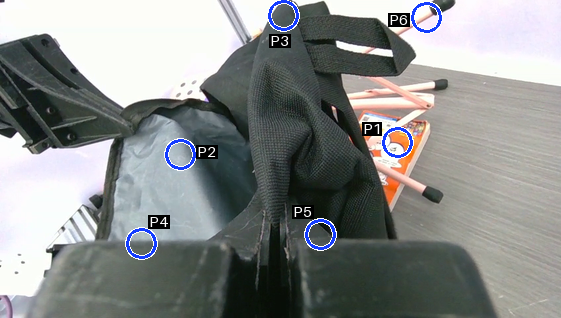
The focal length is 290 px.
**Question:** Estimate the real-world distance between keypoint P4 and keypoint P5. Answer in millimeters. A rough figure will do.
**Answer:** 58

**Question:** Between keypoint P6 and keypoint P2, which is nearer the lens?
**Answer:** keypoint P2

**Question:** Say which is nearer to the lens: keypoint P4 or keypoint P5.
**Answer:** keypoint P4

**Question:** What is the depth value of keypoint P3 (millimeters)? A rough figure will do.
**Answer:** 160

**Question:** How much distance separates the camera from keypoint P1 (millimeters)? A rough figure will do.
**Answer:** 509

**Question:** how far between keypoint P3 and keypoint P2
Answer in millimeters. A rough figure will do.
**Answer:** 166

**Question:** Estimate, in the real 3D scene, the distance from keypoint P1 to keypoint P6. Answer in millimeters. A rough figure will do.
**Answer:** 209

